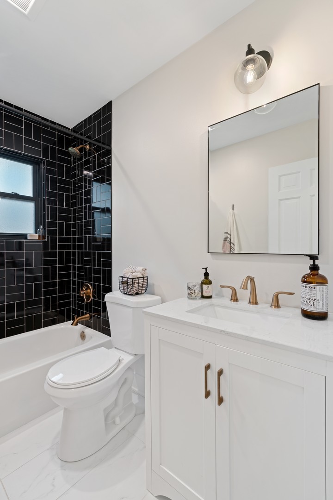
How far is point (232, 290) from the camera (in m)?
1.212
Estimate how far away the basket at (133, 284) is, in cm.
165.0
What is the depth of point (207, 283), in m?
1.268
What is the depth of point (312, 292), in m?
0.869
